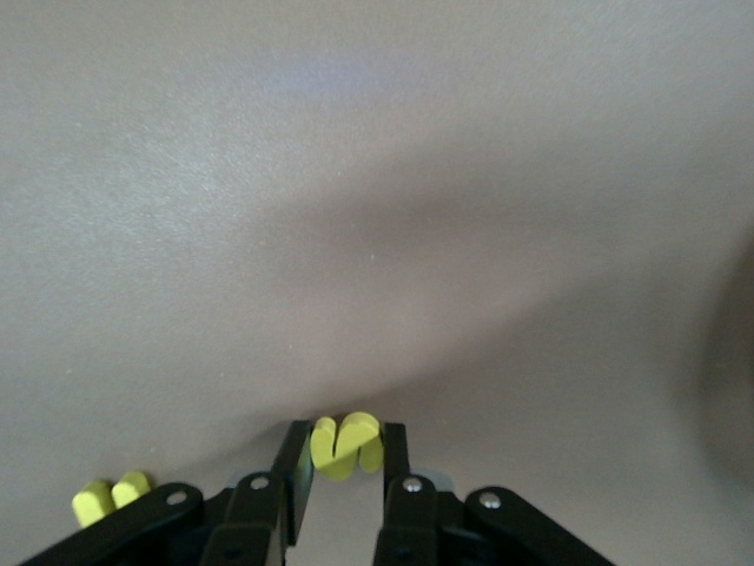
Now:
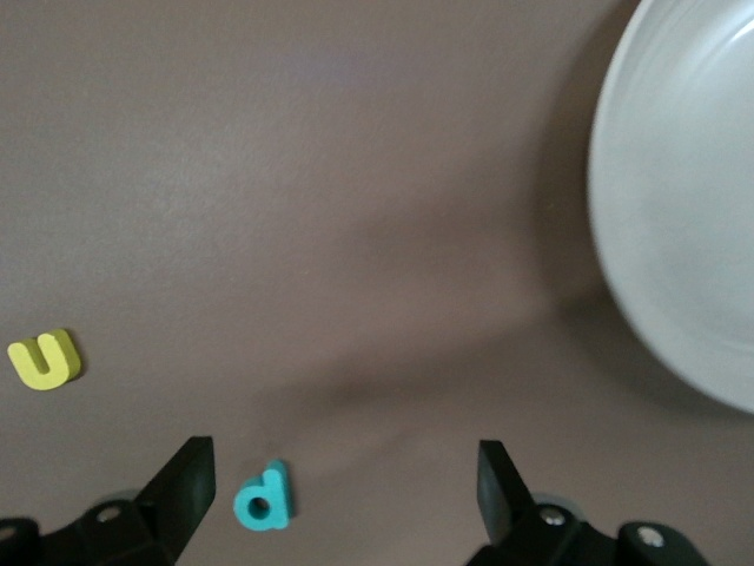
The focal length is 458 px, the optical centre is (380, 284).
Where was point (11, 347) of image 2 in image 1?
[76, 496]
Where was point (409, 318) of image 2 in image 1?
[552, 476]
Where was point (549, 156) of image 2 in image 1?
[731, 314]
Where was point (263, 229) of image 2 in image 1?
[400, 372]
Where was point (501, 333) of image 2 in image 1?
[650, 495]
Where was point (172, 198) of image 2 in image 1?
[295, 331]
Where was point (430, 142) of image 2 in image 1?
[604, 289]
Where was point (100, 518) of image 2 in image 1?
on the gripper
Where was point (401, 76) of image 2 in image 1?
[582, 215]
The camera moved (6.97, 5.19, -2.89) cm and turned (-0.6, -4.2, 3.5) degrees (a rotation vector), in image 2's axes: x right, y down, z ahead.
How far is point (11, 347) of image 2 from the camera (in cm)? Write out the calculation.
Same point in image 1: (76, 496)
Lens distortion: small
Without the rotation = (76, 496) rotated by (0.6, 4.2, -3.5) degrees = (136, 498)
Shift in y = 498 - 347 = 151 px
Pixels from centre = 498 - 284 = 214 px
Depth = (focal length * move down - pixels from centre * move ahead) / shift = (458 * 5.19 - 214 * (-2.89)) / 151 = (2377.02 - (-618.46)) / 151 = 2995.48 / 151 = 19.8 cm
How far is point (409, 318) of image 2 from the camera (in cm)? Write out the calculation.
Same point in image 1: (552, 476)
Lens distortion: small
Without the rotation = (552, 476) rotated by (0.6, 4.2, -3.5) degrees = (602, 464)
Shift in x = 602 - 409 = 193 px
Pixels from centre = 602 - 380 = 222 px
Depth = (focal length * move right - pixels from centre * move ahead) / shift = (458 * 6.97 - 222 * (-2.89)) / 193 = (3192.26 - (-641.58)) / 193 = 3833.84 / 193 = 19.9 cm
